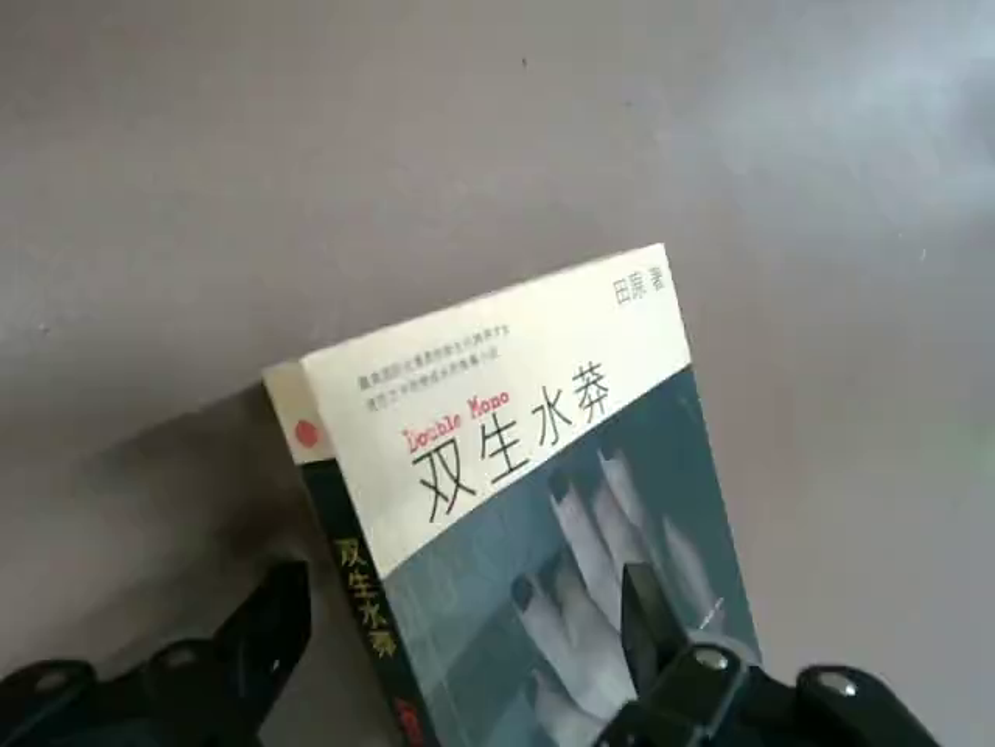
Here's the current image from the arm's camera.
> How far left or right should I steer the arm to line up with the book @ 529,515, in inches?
Right 0.6 in.
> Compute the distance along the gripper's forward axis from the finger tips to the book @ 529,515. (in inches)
0.5 in.
